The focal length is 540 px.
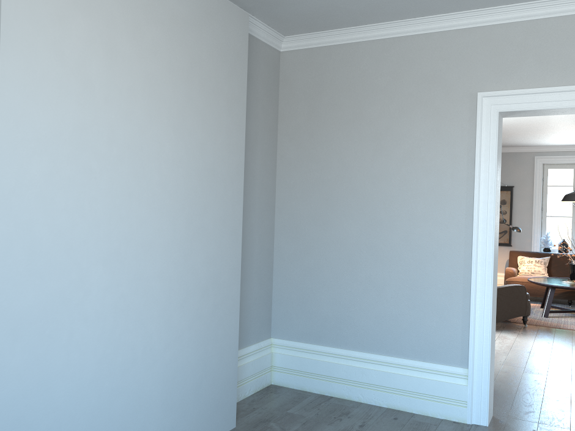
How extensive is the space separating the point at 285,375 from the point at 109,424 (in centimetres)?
196

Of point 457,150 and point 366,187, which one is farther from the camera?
point 366,187

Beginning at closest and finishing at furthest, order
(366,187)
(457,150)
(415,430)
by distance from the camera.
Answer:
(415,430) < (457,150) < (366,187)

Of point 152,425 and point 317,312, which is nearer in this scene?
point 152,425

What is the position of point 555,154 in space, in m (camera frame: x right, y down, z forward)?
(4.89, -1.11, 9.90)

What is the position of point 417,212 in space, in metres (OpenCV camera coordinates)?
(0.91, -0.02, 3.82)

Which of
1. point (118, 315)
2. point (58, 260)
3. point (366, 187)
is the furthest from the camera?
point (366, 187)

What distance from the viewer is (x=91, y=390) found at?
7.79 ft

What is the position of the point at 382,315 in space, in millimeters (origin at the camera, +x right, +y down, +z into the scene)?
(688, 721, 3927)

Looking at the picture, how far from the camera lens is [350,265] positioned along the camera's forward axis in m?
4.05

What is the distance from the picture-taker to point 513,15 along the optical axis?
3.51m

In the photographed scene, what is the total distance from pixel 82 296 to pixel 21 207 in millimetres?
481

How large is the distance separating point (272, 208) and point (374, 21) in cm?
158

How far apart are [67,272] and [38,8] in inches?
41.3

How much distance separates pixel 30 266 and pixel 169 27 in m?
1.38

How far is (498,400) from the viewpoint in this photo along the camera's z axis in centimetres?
410

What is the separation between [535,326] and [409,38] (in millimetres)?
4794

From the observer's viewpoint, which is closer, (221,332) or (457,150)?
(221,332)

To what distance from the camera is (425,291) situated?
12.4ft

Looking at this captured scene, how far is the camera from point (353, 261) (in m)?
4.03

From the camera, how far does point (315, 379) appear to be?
412 cm

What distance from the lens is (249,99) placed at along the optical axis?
397cm

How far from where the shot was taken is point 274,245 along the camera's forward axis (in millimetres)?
4347
